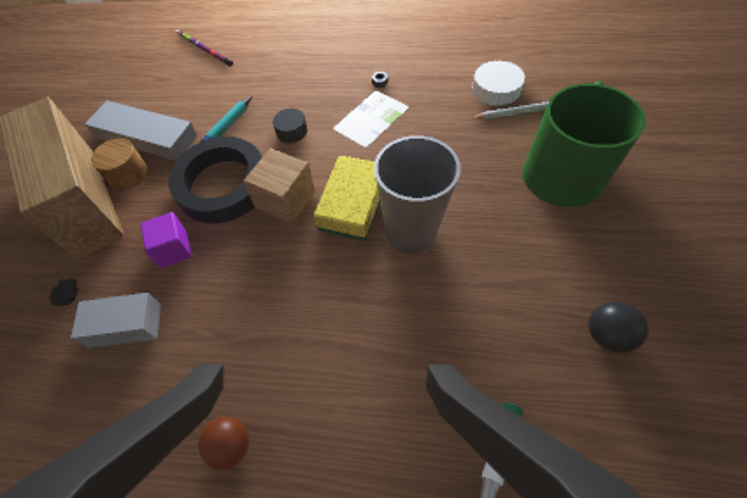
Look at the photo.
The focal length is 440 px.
- How far is the block at (116,320) beyond where the jaws currently end, along the gripper axis? Give it in cm. Answer in JSON.
- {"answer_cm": 25}
- I'd like to know the vertical offset, gripper frame, from my fingers' line to the ball at (223,442). Give it in cm. Answer in JSON. Use signs: + is down.
- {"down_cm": 12}
- how far to the block at (165,241) from the fingertips
Give it in cm. Answer in JSON.
- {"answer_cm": 33}
- Robot: what's my move to the cup at (414,177) in my own frame, on all axes? Give it in cm. Answer in JSON. Positive means right and down and forward.
- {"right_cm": 9, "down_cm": -8, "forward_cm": 28}
- From the tips of the fingers, how far is it to the ball at (618,327)? Give it in cm. Answer in JSON.
- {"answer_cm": 30}
